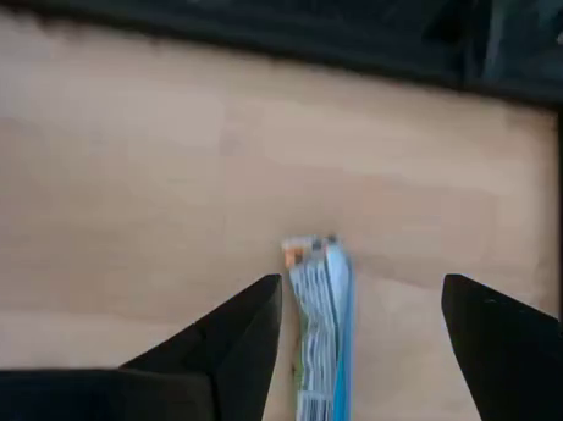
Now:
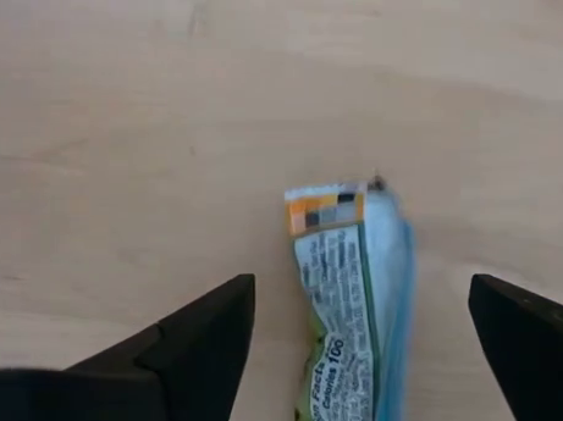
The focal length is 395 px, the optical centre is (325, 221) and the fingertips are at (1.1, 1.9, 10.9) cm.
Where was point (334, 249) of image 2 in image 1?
[311, 274]
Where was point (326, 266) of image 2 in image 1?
[308, 283]
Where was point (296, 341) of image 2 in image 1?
[291, 325]
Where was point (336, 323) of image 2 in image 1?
[314, 314]
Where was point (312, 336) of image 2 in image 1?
[300, 322]
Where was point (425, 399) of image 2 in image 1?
[364, 355]
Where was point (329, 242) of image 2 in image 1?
[309, 270]
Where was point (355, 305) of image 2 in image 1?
[325, 304]
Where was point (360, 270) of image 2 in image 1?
[326, 284]
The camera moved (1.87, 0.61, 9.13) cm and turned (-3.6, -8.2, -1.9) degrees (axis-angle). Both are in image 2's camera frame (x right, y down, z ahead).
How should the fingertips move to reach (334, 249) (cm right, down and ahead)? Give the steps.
Same point in image 1: (311, 274)
Lens distortion: small
Corrected for the turn = (311, 274) rotated by (3.6, 8.2, 1.9) degrees = (366, 250)
Parallax in x = 366 − 334 = 32 px
Pixels from centre = 366 − 325 = 41 px
Depth = (focal length × move right − pixels from centre × move ahead) / parallax = (395 × 1.87 − 41 × 9.13) / 32 = (738.65 − 374.33) / 32 = 364.32 / 32 = 11.4 cm
Right of the camera = (x − centre x) × depth / focal length = (334 − 325) × 11.4 / 395 = 0.3 cm
Down from the camera = (y − centre y) × depth / focal length = (249 − 221) × 11.4 / 395 = 0.8 cm
From the fingertips = (right, down, depth) − fingertips = (0.3, 0.8, 11.4) − (1.1, 1.9, 10.9) = (-0.8, -1.1, 0.5) cm
Between the fingers? maybe
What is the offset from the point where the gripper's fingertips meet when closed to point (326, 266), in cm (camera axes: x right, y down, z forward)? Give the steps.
Same point in image 1: (308, 283)
Lens distortion: small
Corrected for the turn = (308, 283) rotated by (3.6, 8.2, 1.9) degrees = (363, 258)
Parallax in x = 363 − 326 = 37 px
Pixels from centre = 363 − 325 = 38 px
Depth = (focal length × move right − pixels from centre × move ahead) / parallax = (395 × 1.87 − 38 × 9.13) / 37 = (738.65 − 346.94) / 37 = 391.71 / 37 = 10.6 cm
Right of the camera = (x − centre x) × depth / focal length = (326 − 325) × 10.6 / 395 = 0.0 cm
Down from the camera = (y − centre y) × depth / focal length = (266 − 221) × 10.6 / 395 = 1.2 cm
From the fingertips = (right, down, depth) − fingertips = (0.0, 1.2, 10.6) − (1.1, 1.9, 10.9) = (-1.1, -0.7, -0.3) cm
Between the fingers? yes
